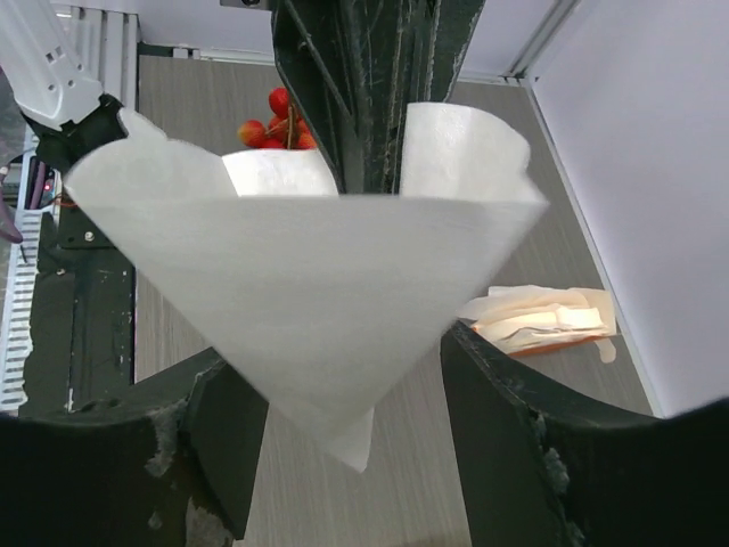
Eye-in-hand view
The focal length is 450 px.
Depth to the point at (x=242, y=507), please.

around 10.8 centimeters

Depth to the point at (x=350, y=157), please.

around 13.9 centimeters

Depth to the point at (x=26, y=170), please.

around 55.9 centimeters

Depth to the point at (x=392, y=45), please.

around 11.0 centimeters

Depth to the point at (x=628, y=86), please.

around 70.5 centimeters

